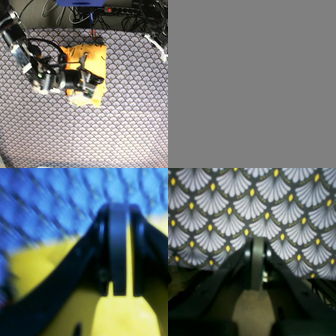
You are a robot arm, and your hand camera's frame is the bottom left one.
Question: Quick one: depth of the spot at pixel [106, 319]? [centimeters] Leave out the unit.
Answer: 21.9

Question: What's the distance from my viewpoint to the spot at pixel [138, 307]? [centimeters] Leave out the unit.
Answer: 21.3

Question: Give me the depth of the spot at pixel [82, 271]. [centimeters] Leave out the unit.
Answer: 7.5

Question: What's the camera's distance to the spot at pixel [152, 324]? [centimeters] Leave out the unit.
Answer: 20.8

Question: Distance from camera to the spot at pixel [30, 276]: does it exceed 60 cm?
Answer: No.

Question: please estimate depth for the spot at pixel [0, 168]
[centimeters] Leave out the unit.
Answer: 25.8

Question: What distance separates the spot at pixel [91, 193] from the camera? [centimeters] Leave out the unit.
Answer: 23.5

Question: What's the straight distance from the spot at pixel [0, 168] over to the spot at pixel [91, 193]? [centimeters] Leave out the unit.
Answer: 10.6

